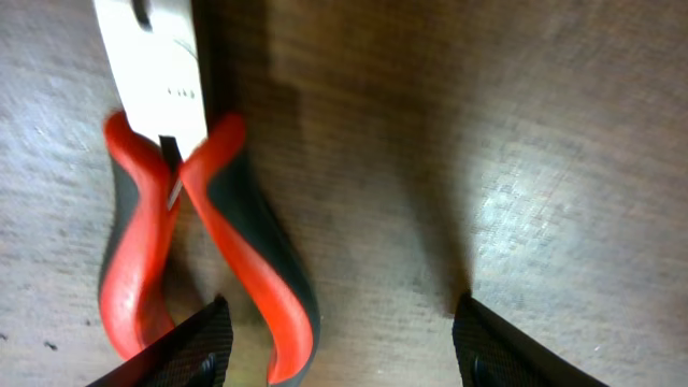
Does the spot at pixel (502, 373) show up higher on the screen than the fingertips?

No.

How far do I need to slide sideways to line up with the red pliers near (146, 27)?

Laterally, the red pliers near (146, 27) lies away from the gripper tips by 2.4 cm left.

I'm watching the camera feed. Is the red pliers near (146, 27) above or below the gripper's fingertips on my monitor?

The red pliers near (146, 27) appears above the gripper's fingertips in the image.

